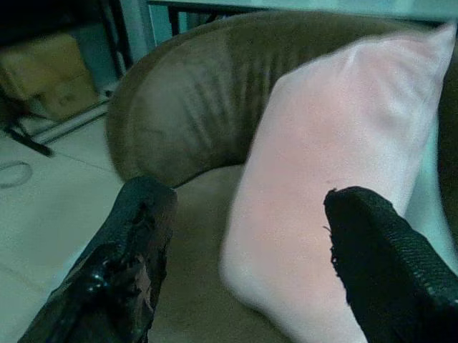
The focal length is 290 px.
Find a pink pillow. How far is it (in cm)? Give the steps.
Pixel: (348, 117)
Opposite edges: (281, 328), (372, 37)
Size in pixels = sqrt((372 - 281)**2 + (328 - 37)**2) = 305 px
Physical size ~ 36.3 cm
Distance from the camera = focal length * physical size / size in pixels = 290 * 36.3 / 305 = 34.5 cm
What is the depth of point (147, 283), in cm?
6.7
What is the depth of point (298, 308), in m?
0.327
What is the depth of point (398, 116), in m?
0.296
